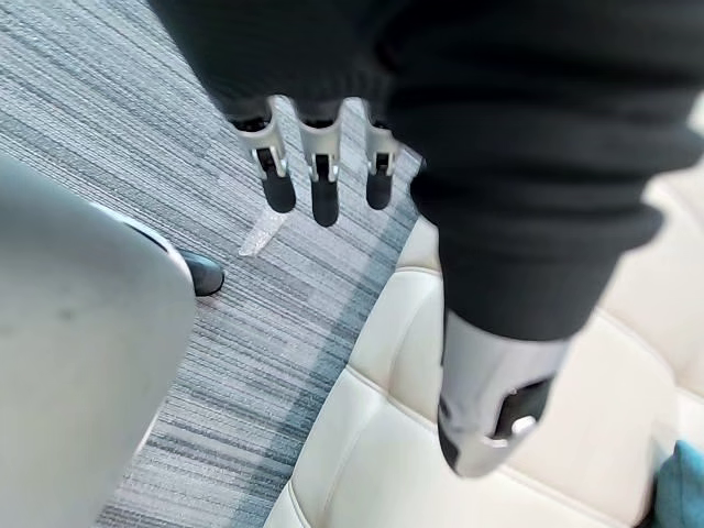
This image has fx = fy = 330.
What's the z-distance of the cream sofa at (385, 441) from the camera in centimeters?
37.4 centimeters.
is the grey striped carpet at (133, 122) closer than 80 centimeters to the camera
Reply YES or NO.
YES.
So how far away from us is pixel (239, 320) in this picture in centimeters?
57.4 centimeters.
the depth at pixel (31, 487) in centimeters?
14.8 centimeters.
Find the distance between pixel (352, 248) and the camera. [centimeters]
65.9 centimeters.
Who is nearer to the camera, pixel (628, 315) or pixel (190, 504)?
Pixel (628, 315).
